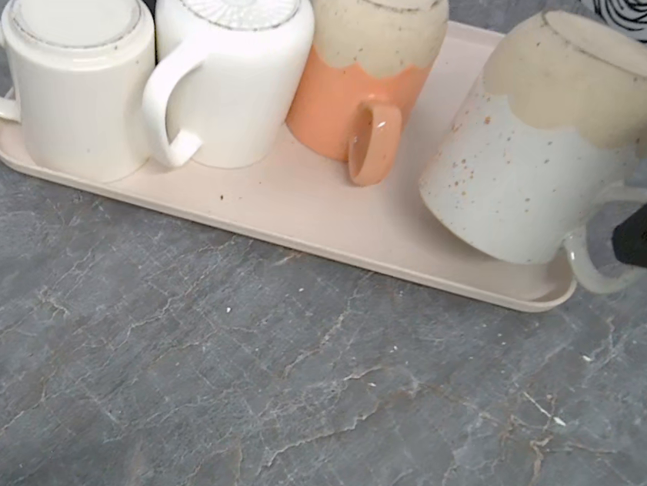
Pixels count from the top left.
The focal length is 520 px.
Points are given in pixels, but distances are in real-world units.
How long would a straight line from pixel (502,380) to pixel (105,329) be? -> around 22.4 cm
Compare pixel (8,475) with pixel (41,351): which one is closer to the camera? -> pixel (8,475)
From where the camera is, is pixel (30,286) the more distant one compared to pixel (502,380)? Return a boolean. -> false
Give the depth of pixel (105,329) relative to the camera. -> around 26.1 cm
What is the depth value of pixel (337,456)? -> around 25.6 cm
How far off is pixel (41,351) from pixel (8,475)? -> around 6.1 cm
How far apart are pixel (337,456) and pixel (488,370) in real space, point to point? -> around 10.6 cm
Estimate depth: pixel (488,370). -> around 31.3 cm
